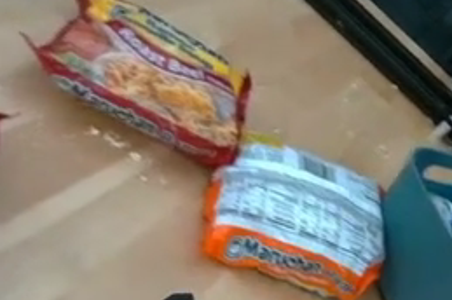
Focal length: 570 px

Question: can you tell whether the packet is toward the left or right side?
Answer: left

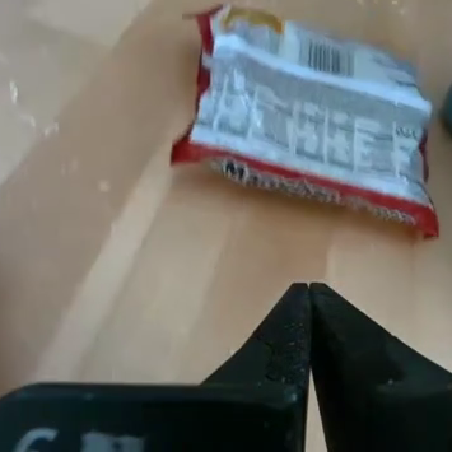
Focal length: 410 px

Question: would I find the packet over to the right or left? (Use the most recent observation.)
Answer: right

